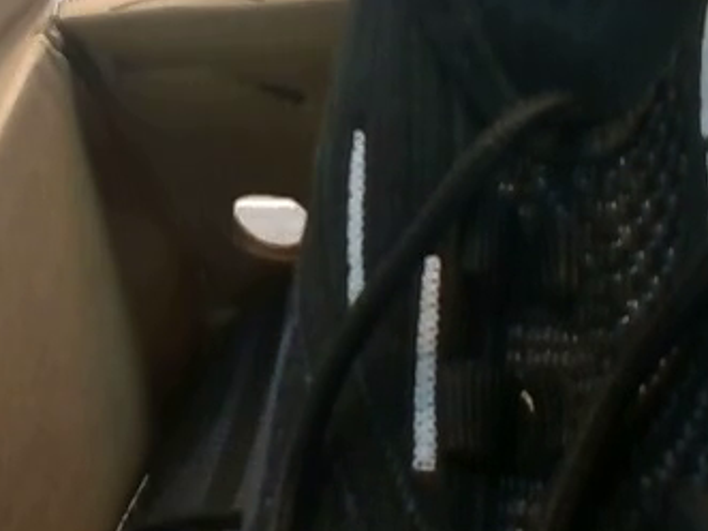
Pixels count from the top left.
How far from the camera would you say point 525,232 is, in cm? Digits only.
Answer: 14.9
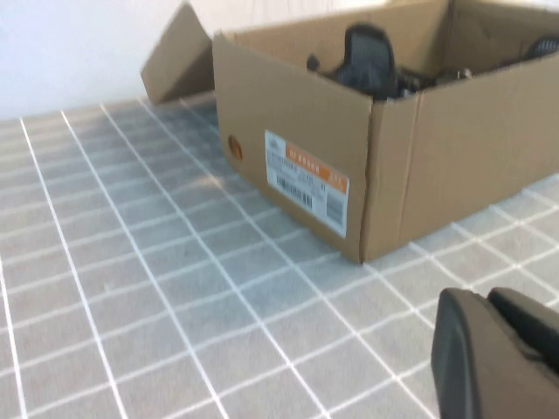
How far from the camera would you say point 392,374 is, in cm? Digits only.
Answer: 31.1
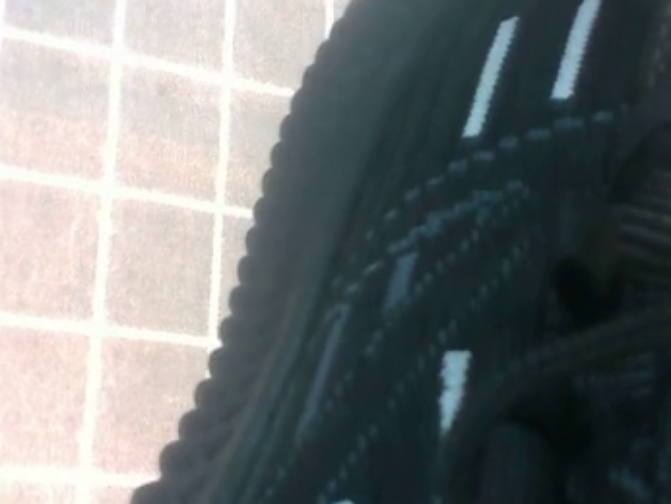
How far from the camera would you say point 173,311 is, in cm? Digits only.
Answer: 39.8
